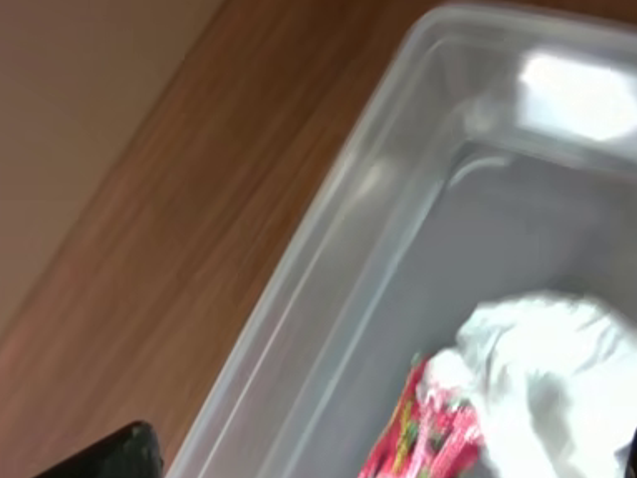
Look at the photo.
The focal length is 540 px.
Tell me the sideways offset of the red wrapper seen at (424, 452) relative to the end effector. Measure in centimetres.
1.5 cm to the right
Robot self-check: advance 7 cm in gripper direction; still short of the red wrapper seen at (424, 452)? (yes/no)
Yes
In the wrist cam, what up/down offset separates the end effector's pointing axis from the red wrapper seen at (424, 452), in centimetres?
12.9 cm down
